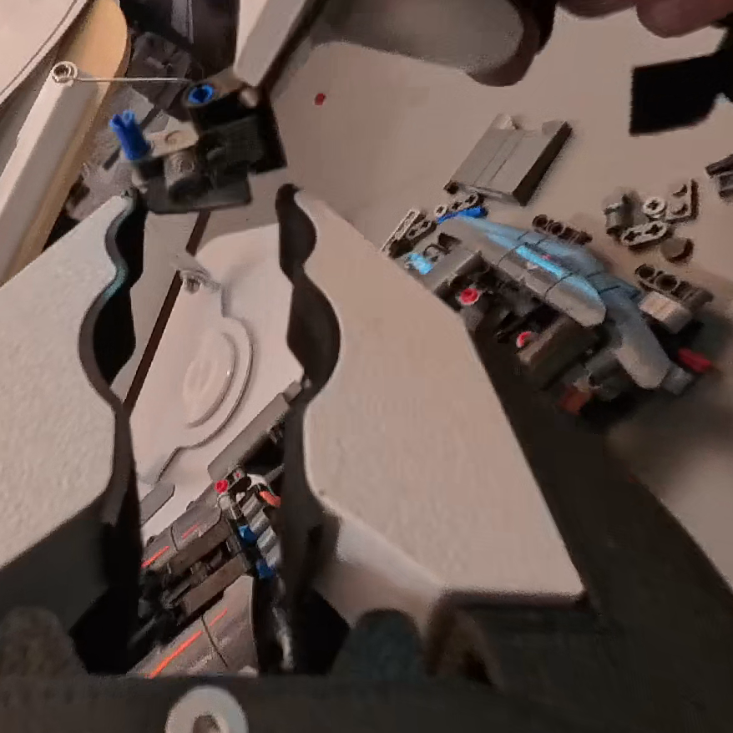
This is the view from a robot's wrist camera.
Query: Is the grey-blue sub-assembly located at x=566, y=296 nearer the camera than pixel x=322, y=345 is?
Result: no
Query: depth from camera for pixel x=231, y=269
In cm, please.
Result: around 45.3 cm
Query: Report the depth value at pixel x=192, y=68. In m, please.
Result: around 0.513 m
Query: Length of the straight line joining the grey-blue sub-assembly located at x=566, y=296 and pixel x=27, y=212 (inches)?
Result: around 9.0 in
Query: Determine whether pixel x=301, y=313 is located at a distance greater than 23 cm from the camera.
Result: no
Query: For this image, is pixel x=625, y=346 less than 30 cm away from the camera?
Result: yes
